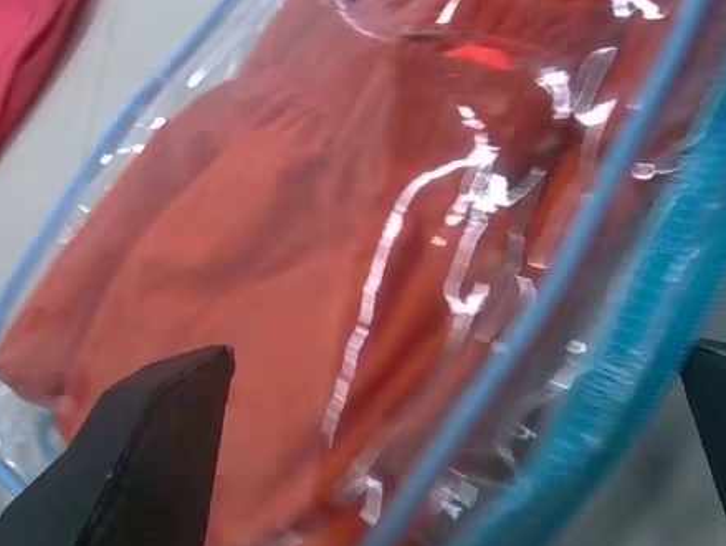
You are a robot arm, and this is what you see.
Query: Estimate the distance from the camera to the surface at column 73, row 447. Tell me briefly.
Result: Around 68 mm.
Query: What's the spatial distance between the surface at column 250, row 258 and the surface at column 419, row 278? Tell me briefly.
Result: The distance is about 49 mm.
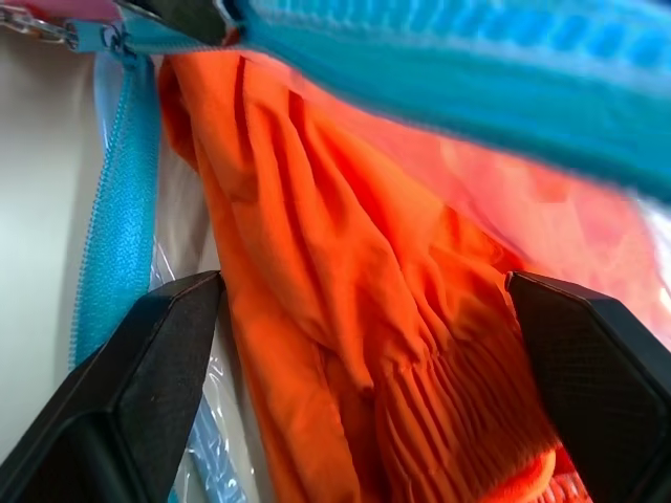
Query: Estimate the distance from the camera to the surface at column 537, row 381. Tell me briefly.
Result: Around 84 mm.
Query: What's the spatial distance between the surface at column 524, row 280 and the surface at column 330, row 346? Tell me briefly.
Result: The distance is about 44 mm.
